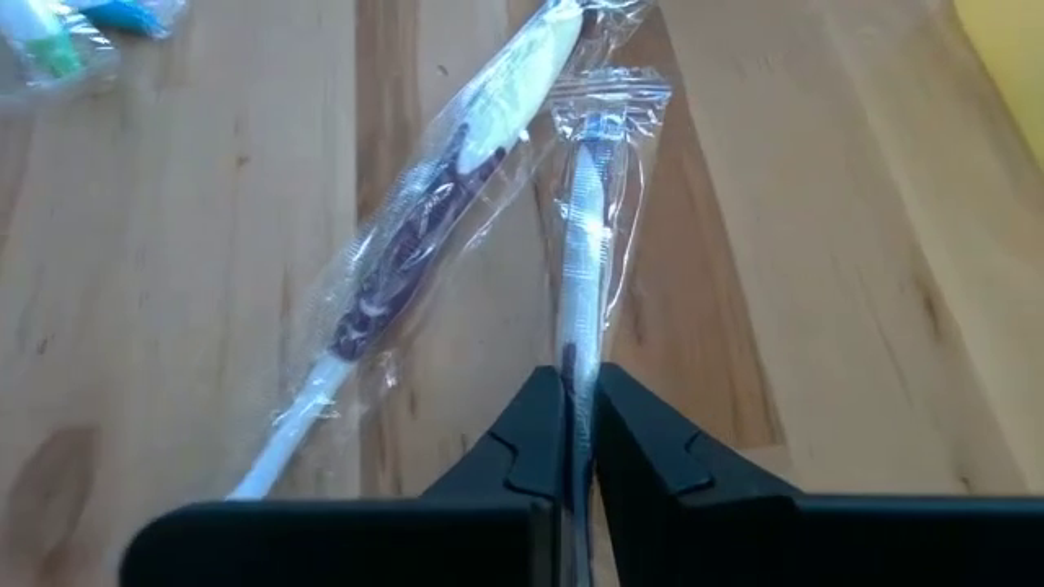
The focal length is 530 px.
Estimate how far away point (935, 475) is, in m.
0.104
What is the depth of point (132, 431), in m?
0.113
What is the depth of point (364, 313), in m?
0.118
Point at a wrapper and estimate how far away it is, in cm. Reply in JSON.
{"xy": [59, 54], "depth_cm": 14.5}
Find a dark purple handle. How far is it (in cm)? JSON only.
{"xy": [393, 282], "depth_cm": 12.1}
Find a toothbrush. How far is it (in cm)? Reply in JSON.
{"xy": [513, 90], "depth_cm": 13.7}
